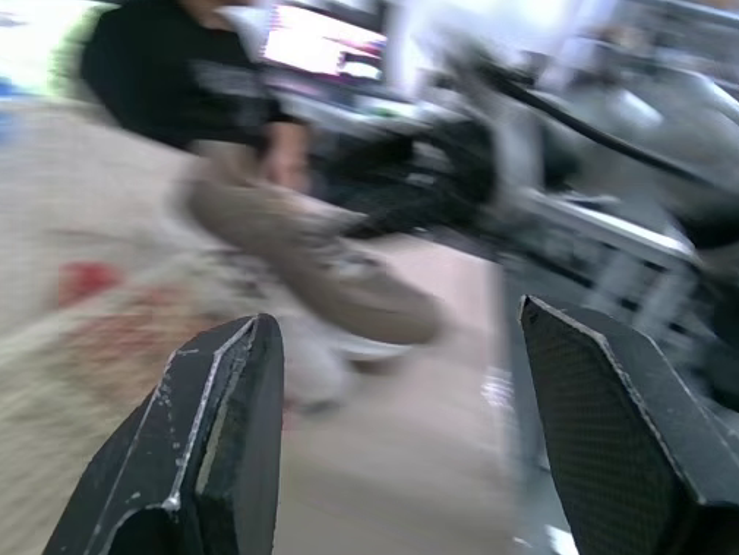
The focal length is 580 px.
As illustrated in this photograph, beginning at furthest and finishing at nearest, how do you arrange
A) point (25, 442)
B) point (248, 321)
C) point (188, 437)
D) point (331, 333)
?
point (331, 333) > point (25, 442) > point (248, 321) > point (188, 437)

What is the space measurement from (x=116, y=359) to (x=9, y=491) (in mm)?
90

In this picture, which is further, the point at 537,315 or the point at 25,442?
the point at 25,442

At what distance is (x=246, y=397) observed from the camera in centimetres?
7.0

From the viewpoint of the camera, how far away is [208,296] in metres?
0.374

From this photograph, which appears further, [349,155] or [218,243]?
[218,243]

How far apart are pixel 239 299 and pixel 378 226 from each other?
0.368ft

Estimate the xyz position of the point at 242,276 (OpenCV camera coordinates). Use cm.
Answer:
(-8.5, -0.1, 38.5)

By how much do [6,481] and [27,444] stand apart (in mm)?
22

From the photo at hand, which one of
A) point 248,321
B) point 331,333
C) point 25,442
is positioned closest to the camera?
point 248,321

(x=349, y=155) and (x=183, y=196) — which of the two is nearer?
(x=349, y=155)

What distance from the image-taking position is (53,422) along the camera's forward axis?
0.279 meters

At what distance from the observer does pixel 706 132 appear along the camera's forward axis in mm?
333

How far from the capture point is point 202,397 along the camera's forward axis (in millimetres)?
67

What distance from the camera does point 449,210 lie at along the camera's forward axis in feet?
1.058

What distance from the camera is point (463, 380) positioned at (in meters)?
0.449

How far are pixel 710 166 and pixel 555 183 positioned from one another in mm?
84

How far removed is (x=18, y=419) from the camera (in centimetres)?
27.5

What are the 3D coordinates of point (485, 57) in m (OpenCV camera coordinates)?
(0.061, -0.117, 0.314)

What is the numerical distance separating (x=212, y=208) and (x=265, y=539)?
16.70 inches

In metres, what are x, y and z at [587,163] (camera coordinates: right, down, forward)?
(0.125, -0.066, 0.340)

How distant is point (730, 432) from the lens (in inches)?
2.48
